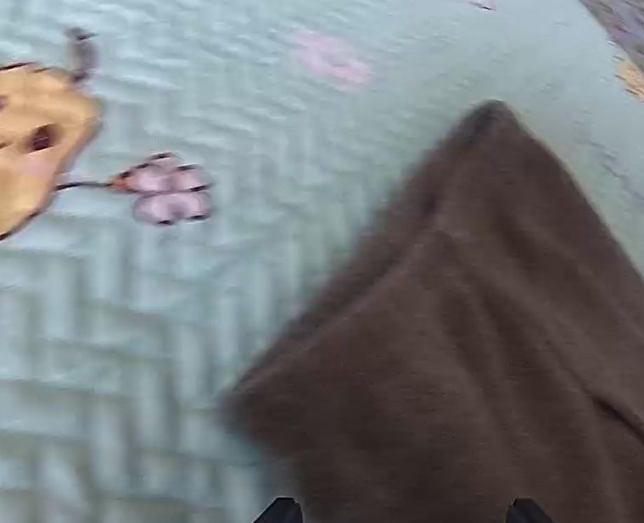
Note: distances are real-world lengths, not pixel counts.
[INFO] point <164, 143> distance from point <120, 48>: 5.4 centimeters
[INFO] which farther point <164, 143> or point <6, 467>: Point <164, 143>
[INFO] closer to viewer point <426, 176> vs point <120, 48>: Point <120, 48>
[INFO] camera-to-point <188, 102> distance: 25.8 centimeters
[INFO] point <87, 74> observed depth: 23.5 centimeters
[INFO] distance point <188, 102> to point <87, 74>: 4.5 centimeters
